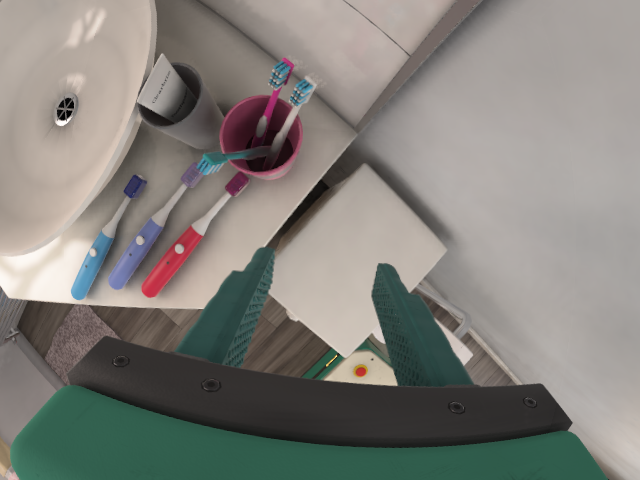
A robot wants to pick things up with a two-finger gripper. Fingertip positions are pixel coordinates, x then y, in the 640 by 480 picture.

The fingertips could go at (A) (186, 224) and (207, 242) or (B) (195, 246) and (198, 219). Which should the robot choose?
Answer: A

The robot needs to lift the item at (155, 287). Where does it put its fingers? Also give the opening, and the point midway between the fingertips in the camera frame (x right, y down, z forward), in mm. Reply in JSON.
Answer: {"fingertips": [[182, 224], [206, 248]], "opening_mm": 44, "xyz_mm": [-162, -5, 397]}

